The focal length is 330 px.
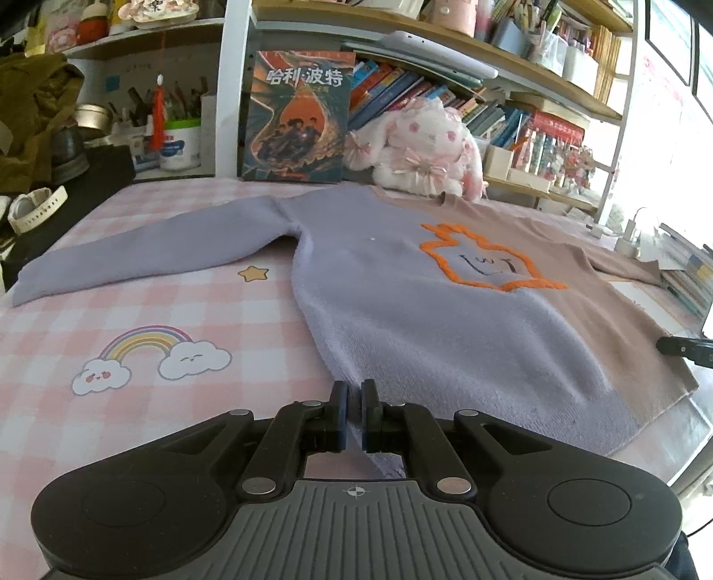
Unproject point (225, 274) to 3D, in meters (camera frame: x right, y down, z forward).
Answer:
(-0.107, -0.027, 0.255)

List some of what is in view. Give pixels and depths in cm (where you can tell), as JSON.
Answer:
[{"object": "plush bunny", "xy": [424, 147], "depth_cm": 49.0}, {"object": "watch", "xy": [36, 210]}, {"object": "upright book", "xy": [294, 116], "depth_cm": 45.7}, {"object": "pink checked table mat", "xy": [134, 321], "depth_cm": 19.2}, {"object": "two-tone sweater", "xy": [424, 312], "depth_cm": 21.4}]

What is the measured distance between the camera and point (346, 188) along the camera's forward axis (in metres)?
0.457

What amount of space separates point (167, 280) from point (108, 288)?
0.054 m

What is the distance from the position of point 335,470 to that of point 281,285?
15.7cm

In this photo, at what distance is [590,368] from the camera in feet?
0.587

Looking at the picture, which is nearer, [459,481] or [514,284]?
[459,481]

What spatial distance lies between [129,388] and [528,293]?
27.9 cm

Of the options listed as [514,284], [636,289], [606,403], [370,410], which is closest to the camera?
[370,410]

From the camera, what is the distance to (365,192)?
45.9 cm

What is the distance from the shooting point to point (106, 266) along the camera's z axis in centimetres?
24.1

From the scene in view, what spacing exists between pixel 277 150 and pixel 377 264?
32.1cm

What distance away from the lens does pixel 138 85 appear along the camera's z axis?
556 millimetres

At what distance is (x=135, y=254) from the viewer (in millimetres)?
263

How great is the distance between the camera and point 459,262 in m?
0.316

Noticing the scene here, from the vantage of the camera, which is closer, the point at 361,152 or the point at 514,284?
the point at 514,284

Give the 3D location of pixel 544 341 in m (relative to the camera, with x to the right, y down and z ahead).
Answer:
(0.126, 0.023, 0.198)

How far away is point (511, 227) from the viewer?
451mm
